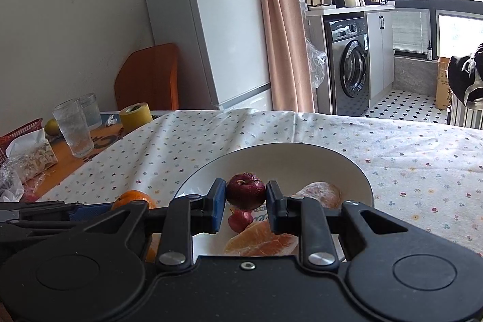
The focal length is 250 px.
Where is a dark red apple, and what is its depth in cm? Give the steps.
Position in the image: (244, 192)
Endpoints: (245, 172), (245, 210)
Span in the image = 210 - 172 = 38 px
Physical span ≈ 2.0 cm
Depth = focal length · physical span / span in the image = 250 · 2.0 / 38 = 13.2 cm
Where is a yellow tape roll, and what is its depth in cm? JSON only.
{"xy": [136, 115], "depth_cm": 56.5}
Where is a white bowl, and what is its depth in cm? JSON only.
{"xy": [295, 164], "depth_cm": 30.9}
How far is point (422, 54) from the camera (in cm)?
211.6
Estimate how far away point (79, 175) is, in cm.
40.1
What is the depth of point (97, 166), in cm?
42.3
